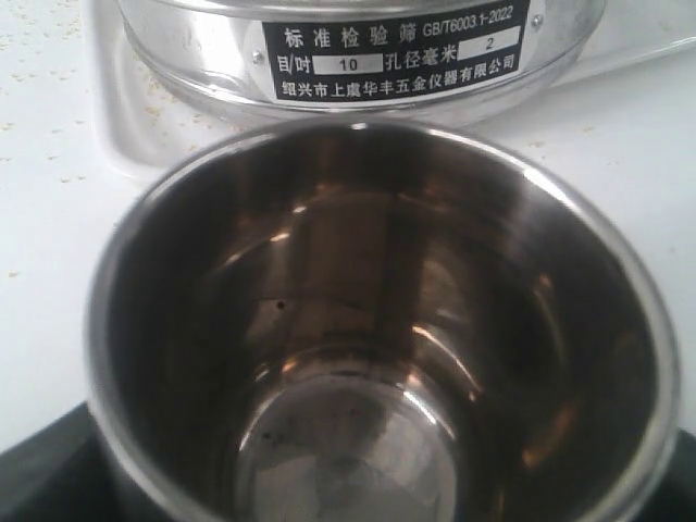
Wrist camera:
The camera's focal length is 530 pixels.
### distance the spot at pixel (33, 323) and the spot at pixel (623, 168)
Give it in m. Round it. Number only.
0.19

### Estimate the distance between the camera and the spot at pixel (623, 168). Give it in m. Round it. Number only.
0.18

### Which one is closer up, the spot at pixel (523, 41) or the spot at pixel (32, 404)?
spot at pixel (32, 404)

### The spot at pixel (589, 148) and the spot at pixel (374, 28): which one is nearer to the camera?
spot at pixel (374, 28)

### Of the two, the spot at pixel (583, 40) and the spot at pixel (33, 323), which one is farther back?
spot at pixel (583, 40)

